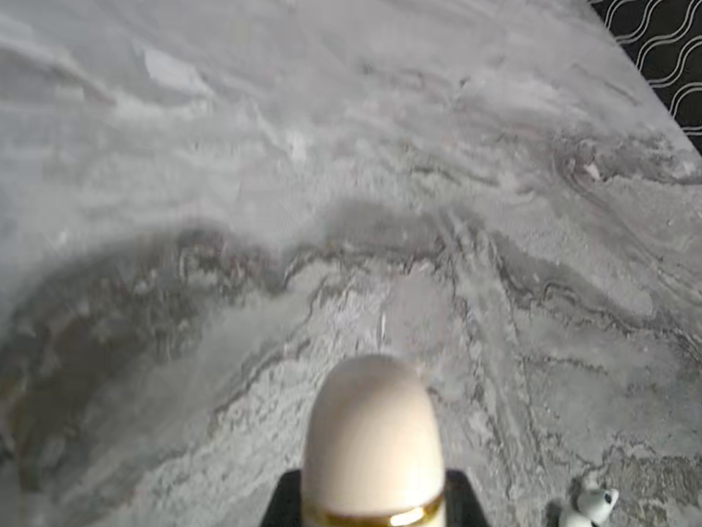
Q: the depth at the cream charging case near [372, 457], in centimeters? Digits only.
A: 7.1
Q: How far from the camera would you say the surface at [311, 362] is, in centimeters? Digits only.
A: 21.5
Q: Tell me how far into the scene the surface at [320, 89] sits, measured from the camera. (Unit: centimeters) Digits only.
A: 29.7
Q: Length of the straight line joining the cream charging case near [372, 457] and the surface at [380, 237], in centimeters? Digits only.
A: 20.1
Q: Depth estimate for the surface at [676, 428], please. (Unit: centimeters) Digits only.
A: 31.8
